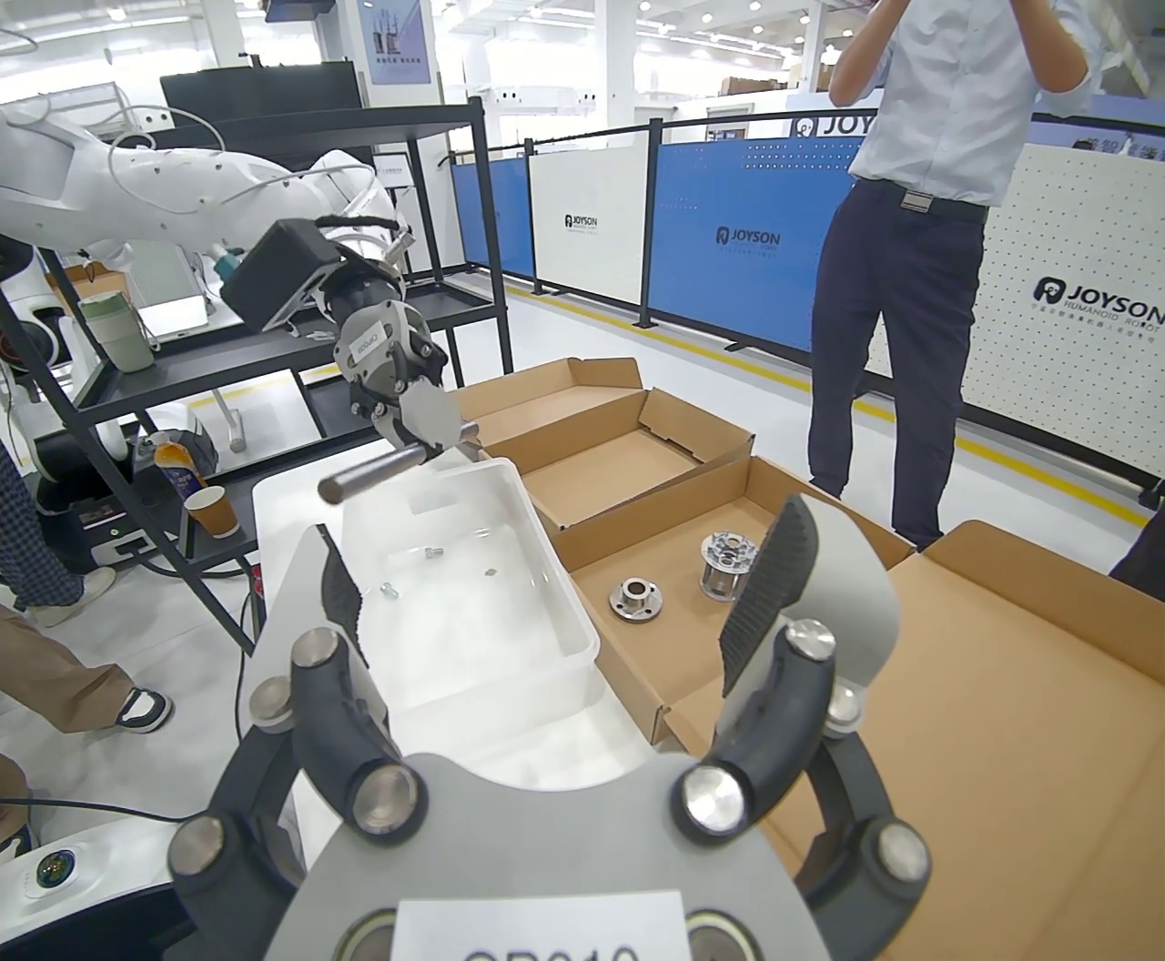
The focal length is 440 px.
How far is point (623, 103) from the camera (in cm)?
358.2
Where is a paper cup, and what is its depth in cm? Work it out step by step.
Pixel: (207, 505)
Edge pixels: (200, 489), (224, 537)
Span in the image = sqrt((224 - 200)**2 + (537 - 489)**2) = 54 px
Physical span ~ 11.2 cm
Depth = focal length * physical span / span in the image = 440 * 11.2 / 54 = 91.3 cm
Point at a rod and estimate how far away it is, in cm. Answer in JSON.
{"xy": [419, 455], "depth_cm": 31.8}
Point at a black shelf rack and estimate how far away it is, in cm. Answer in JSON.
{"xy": [228, 355], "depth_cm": 79.5}
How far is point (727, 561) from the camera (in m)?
0.441
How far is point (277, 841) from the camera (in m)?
0.065
